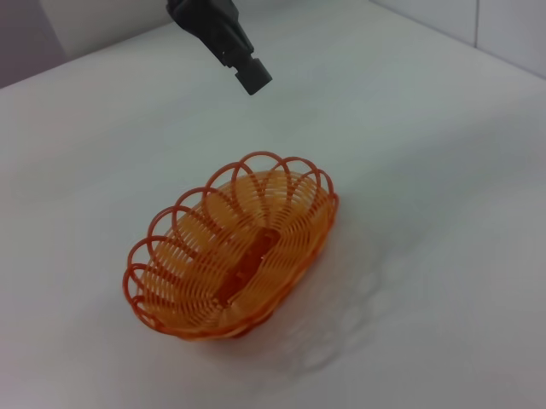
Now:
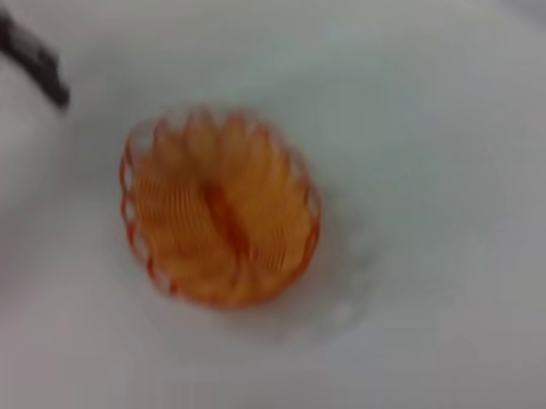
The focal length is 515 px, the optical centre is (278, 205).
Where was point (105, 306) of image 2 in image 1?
[146, 359]
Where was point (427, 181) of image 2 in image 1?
[492, 240]
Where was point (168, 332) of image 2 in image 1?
[210, 387]
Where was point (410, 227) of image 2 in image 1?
[477, 284]
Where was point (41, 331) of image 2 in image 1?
[78, 382]
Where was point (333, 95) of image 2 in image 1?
[387, 165]
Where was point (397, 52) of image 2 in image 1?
[450, 129]
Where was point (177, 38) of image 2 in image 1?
[237, 125]
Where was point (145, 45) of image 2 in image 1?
[207, 131]
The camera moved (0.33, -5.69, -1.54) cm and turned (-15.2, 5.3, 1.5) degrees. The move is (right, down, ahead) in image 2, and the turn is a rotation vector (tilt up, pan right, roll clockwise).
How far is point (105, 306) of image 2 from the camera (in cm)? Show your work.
Same point in image 1: (146, 359)
Lens distortion: small
Corrected for the turn = (146, 359) rotated by (15.2, -5.3, -1.5) degrees = (103, 224)
Parallax in y = 224 - 306 = -82 px
Pixels from centre = 224 - 205 = 19 px
Depth = (focal length * move down - pixels from centre * move ahead) / parallax = (515 * (-5.69) - 19 * (-1.54)) / (-82) = (-2930.35 - (-29.26)) / (-82) = -2901.09 / (-82) = 35.4 cm
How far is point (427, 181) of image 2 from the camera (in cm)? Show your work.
Same point in image 1: (492, 240)
Lens distortion: small
Corrected for the turn = (492, 240) rotated by (15.2, -5.3, -1.5) degrees = (440, 98)
Parallax in y = 98 - 181 = -83 px
Pixels from centre = 98 - 205 = -107 px
Depth = (focal length * move down - pixels from centre * move ahead) / parallax = (515 * (-5.69) - (-107) * (-1.54)) / (-83) = (-2930.35 - 164.78) / (-83) = -3095.13 / (-83) = 37.3 cm
